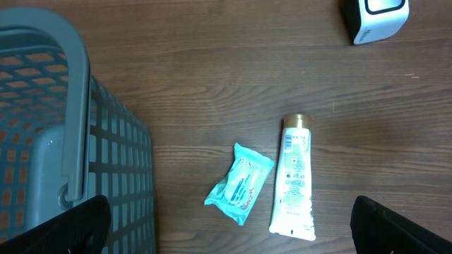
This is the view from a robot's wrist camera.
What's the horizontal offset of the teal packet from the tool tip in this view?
0.011 m to the right
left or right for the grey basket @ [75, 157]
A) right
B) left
B) left
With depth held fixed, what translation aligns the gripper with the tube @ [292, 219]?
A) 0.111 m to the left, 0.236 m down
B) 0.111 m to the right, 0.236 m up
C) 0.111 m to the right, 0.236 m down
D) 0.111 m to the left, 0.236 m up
C) 0.111 m to the right, 0.236 m down
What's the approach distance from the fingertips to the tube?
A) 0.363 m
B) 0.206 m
B) 0.206 m
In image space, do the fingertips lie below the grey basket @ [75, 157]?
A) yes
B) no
A) yes
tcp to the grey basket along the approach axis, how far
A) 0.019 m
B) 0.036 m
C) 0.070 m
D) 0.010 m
C) 0.070 m
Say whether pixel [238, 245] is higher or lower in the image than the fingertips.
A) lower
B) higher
A) lower
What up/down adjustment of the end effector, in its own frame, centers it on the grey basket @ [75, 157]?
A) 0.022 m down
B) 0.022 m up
A) 0.022 m down
